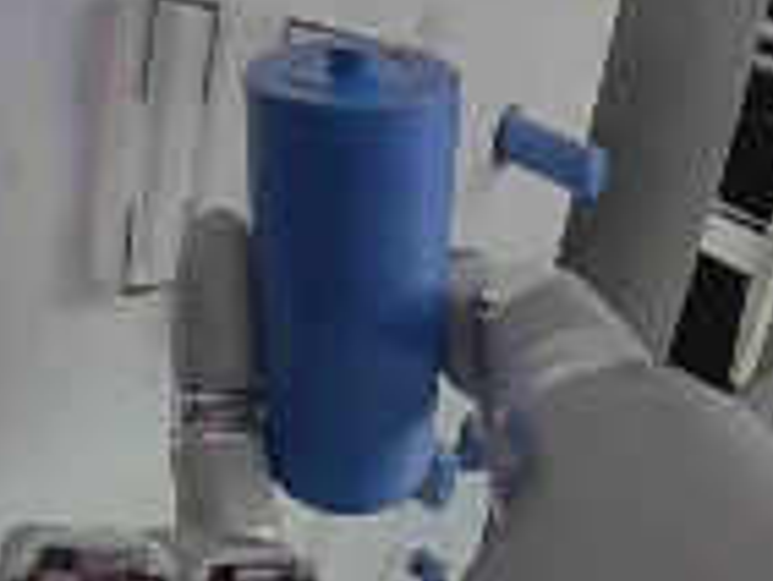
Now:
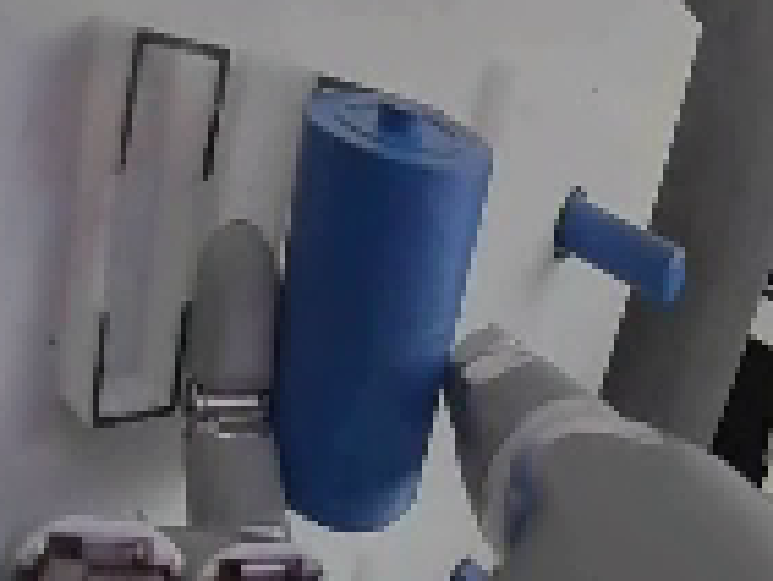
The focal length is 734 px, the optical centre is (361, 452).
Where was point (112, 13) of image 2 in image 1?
out of view
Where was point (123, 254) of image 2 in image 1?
[145, 161]
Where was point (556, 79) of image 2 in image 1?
[490, 12]
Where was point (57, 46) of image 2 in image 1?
[91, 4]
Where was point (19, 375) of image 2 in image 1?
[64, 260]
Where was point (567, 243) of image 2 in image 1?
[506, 155]
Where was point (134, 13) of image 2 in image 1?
out of view
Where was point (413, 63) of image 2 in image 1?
[370, 3]
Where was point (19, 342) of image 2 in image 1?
[64, 234]
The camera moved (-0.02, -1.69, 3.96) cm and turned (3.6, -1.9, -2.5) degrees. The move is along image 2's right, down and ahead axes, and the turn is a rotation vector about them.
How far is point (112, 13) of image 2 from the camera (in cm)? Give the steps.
Match in image 1: out of view, so can't triangulate
Depth by eye ≈ 11.1 cm
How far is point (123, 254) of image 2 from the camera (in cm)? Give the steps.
Match in image 1: (145, 161)
Lens distortion: too large to triangulate
Depth by eye ≈ 11.9 cm
